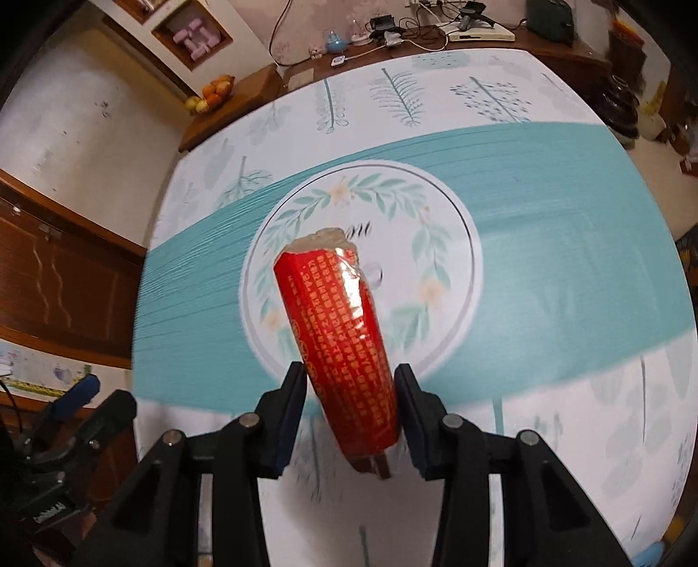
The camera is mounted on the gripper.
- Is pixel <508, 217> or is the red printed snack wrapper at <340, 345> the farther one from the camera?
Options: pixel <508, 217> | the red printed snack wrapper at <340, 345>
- pixel <508, 217>
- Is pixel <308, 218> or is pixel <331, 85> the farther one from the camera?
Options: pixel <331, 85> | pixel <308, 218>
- pixel <331, 85>
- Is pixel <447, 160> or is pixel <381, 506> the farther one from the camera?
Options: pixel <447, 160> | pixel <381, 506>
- pixel <447, 160>
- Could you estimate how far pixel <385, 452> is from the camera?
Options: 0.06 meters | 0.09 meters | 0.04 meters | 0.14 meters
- 0.09 meters
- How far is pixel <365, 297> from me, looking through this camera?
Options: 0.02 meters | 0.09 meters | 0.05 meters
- 0.09 meters
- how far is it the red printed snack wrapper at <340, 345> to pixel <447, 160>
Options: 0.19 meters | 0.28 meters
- 0.19 meters
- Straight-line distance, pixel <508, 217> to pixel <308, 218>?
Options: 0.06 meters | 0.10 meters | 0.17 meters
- 0.17 meters
